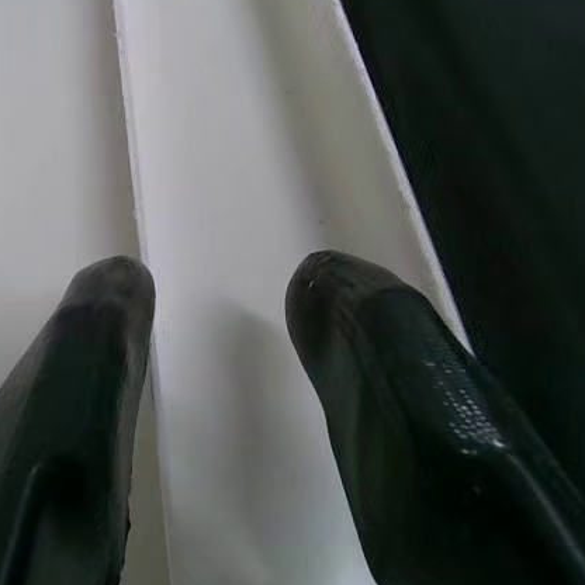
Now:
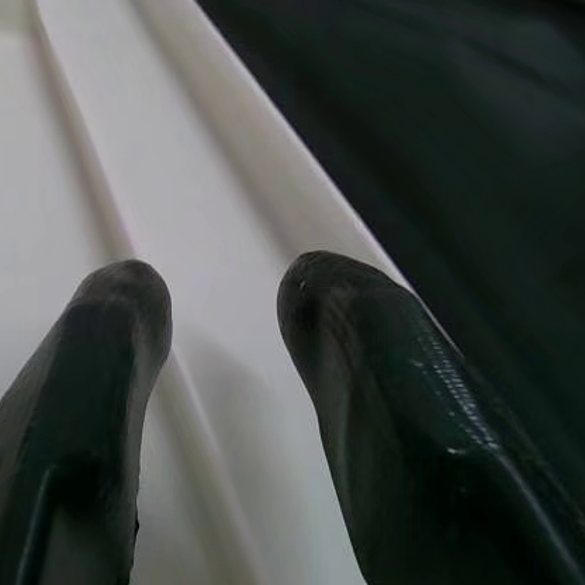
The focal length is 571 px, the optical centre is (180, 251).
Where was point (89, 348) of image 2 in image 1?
on the gripper
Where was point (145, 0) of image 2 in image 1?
out of view
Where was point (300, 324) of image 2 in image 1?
on the gripper
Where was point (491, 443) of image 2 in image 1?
on the gripper
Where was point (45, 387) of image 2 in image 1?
on the gripper
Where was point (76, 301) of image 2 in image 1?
on the gripper
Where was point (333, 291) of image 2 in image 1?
on the gripper
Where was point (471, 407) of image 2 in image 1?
on the gripper
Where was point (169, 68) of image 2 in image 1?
out of view
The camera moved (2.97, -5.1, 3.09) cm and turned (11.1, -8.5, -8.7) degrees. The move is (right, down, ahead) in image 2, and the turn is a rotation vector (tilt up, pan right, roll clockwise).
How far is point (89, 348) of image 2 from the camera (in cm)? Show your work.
Match in image 1: it moves with the camera, so can't triangulate
Depth by eye ≈ 6.7 cm
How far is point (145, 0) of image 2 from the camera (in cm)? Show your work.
Match in image 1: out of view, so can't triangulate
Depth by eye ≈ 22.0 cm
